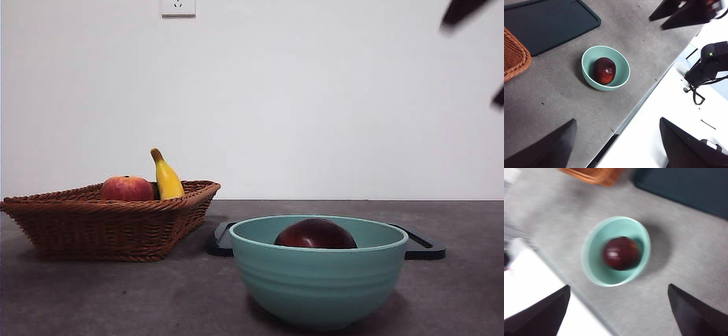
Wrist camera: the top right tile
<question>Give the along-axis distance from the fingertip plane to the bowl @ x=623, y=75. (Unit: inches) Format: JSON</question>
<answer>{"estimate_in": 11.3}</answer>
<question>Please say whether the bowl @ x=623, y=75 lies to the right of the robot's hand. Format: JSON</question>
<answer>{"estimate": true}</answer>
